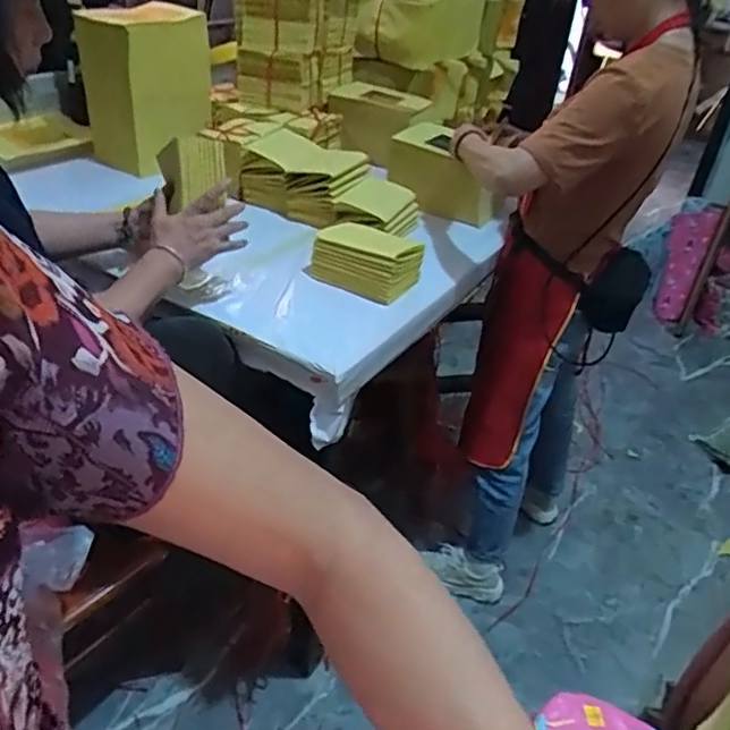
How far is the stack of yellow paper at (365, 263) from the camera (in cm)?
119.5
